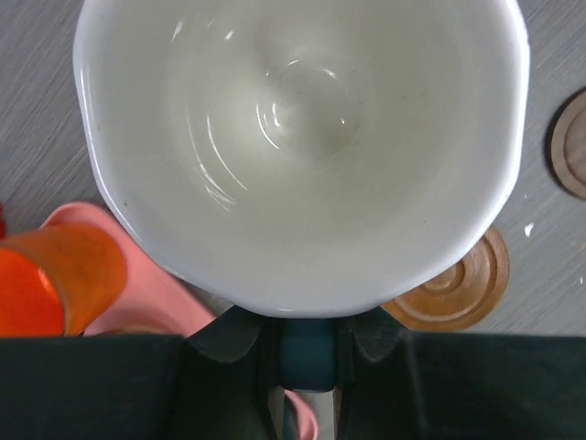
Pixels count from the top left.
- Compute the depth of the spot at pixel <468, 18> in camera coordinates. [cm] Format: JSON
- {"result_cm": 6.8}
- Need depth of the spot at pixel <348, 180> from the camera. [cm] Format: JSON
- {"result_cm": 9.7}
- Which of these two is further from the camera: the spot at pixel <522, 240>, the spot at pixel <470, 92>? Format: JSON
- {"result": "spot at pixel <522, 240>"}
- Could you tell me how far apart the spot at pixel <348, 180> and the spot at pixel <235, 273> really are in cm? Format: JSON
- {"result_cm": 3.6}
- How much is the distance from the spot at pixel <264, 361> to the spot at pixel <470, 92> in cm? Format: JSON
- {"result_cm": 6.2}
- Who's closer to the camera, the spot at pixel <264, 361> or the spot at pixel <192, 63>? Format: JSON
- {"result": "spot at pixel <264, 361>"}
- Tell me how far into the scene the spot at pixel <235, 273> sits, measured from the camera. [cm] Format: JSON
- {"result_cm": 8.3}
